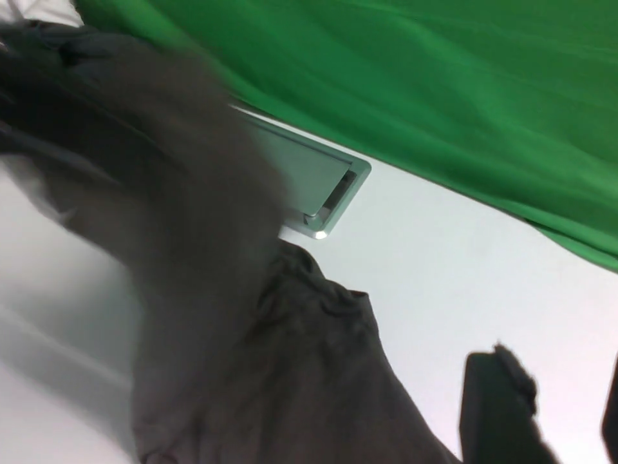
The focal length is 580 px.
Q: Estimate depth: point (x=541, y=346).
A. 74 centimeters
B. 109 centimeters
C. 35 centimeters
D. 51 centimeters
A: D
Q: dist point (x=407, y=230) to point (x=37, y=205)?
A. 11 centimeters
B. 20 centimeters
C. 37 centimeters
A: C
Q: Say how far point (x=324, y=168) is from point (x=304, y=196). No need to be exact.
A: 4 centimeters
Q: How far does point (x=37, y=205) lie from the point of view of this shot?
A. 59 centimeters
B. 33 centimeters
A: A
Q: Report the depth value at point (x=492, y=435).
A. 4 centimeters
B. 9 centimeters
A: B
